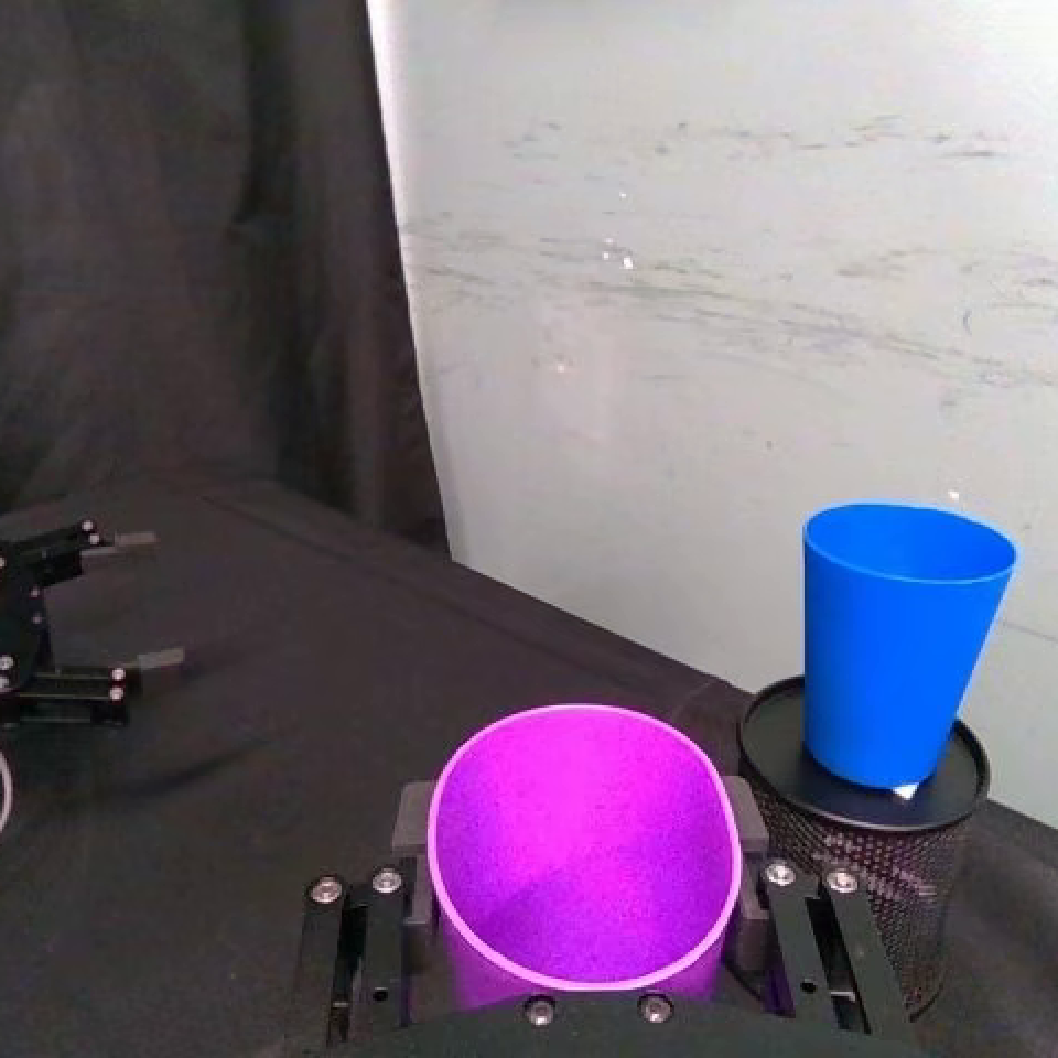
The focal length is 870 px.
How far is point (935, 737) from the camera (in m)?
0.278
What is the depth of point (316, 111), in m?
0.841
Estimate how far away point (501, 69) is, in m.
0.832
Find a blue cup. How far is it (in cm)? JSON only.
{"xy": [907, 583], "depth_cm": 24.7}
